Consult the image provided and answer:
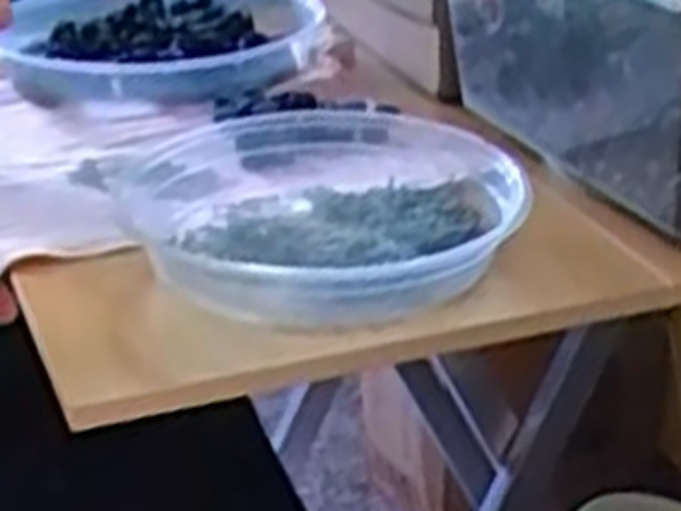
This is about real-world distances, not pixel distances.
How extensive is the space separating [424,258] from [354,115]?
10.60 inches

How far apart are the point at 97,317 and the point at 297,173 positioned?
20.6 centimetres

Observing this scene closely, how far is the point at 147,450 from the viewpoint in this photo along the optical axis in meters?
0.967

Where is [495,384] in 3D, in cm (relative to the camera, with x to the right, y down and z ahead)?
(10.6, 8.9, 99.0)

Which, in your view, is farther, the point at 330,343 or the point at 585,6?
the point at 585,6

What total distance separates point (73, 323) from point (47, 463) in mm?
186

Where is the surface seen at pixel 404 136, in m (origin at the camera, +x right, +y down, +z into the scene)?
(0.044, -0.082, 0.992)

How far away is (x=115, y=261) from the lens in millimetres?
847

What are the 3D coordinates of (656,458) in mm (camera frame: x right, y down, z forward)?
(341, 219, 1533)

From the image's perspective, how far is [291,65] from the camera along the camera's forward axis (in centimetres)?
120.8

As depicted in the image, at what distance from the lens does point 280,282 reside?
0.736 metres

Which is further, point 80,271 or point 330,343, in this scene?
point 80,271

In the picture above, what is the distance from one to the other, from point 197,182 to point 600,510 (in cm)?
33.5

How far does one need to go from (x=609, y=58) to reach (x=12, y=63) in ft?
1.879

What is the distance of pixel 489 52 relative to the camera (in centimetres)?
104.6

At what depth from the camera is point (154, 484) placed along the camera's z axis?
3.277ft

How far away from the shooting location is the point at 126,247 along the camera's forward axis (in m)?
0.858

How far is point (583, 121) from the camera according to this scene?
0.927m

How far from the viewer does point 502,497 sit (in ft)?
3.267

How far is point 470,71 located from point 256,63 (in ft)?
0.624

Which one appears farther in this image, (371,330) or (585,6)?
(585,6)
